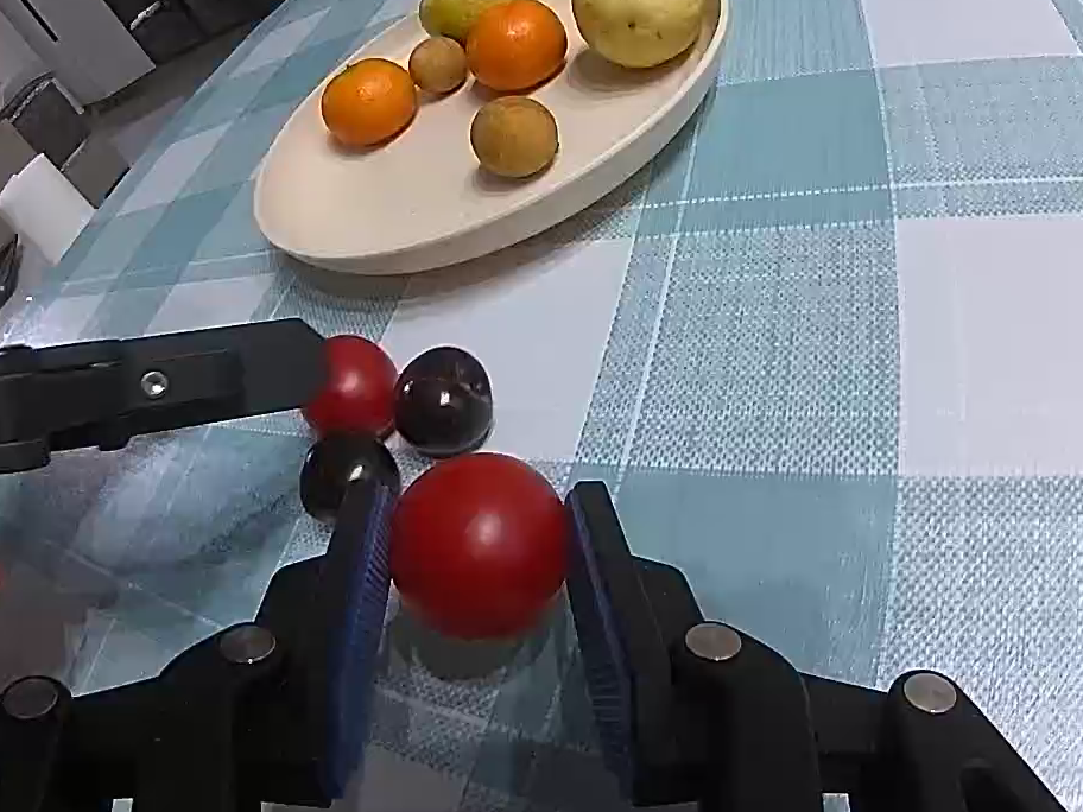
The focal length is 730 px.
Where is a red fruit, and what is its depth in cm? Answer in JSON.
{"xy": [476, 559], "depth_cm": 10.8}
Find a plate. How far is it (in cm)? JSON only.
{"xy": [404, 207], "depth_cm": 26.8}
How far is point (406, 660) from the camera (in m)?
0.152
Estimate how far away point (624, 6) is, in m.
0.222
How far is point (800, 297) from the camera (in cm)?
16.5
